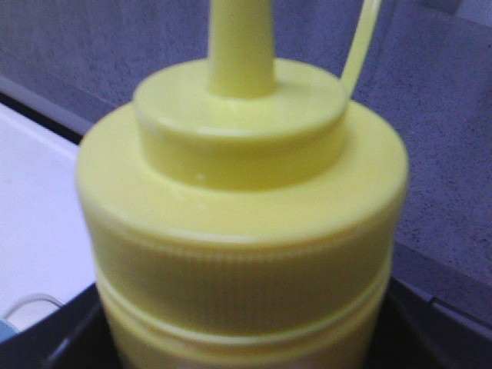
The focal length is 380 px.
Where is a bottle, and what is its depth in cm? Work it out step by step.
Location: (241, 190)
Opposite edges: (78, 184), (405, 184)
Span in the image = 405 - 78 = 327 px
Actual span ≈ 5.5 cm
Depth = focal length · actual span / span in the image = 380 · 5.5 / 327 = 6.4 cm
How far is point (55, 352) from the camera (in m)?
0.06
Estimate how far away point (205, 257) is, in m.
0.05
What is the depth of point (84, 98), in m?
0.40
